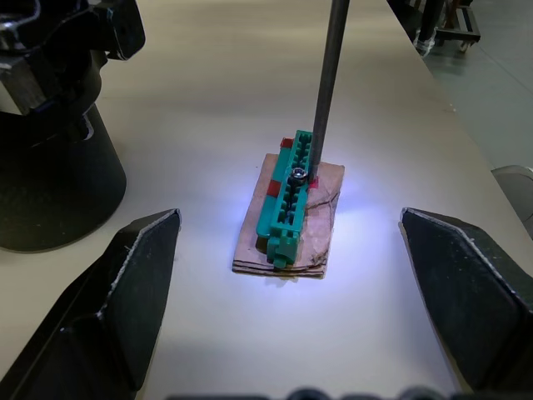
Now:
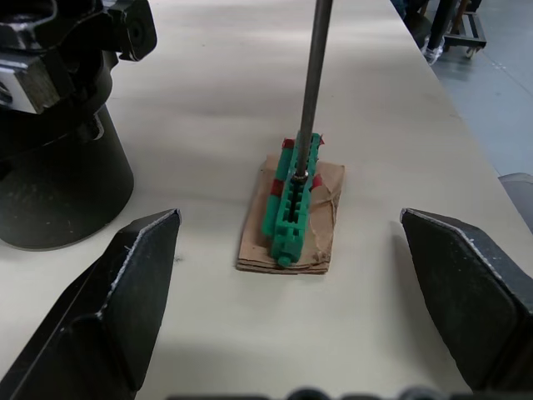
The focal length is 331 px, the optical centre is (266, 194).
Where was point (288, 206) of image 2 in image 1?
[284, 207]
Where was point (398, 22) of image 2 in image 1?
[392, 17]
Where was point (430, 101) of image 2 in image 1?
[425, 96]
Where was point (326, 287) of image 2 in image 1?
[325, 288]
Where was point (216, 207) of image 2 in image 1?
[211, 206]
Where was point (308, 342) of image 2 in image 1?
[304, 343]
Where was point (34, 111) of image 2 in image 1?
[19, 112]
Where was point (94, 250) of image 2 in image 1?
[87, 251]
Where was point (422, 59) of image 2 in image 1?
[417, 54]
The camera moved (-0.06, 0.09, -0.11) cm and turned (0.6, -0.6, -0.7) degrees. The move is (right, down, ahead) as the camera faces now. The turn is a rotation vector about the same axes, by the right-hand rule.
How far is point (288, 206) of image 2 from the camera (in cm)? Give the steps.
In image 1: (284, 207)
Lens distortion: small
With the camera's turn undone = (284, 207) rotated by (-0.6, 0.6, 0.7) degrees = (287, 211)
Disparity in y = 211 - 206 = 5 px, too small to triangulate
Depth ≈ 9.6 cm
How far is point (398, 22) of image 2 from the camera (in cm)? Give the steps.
In image 1: (392, 17)
Lens distortion: small
With the camera's turn undone = (392, 17) rotated by (-0.6, 0.6, 0.7) degrees = (397, 22)
Disparity in x = 397 - 398 = -1 px, too small to triangulate
Depth ≈ 23.0 cm
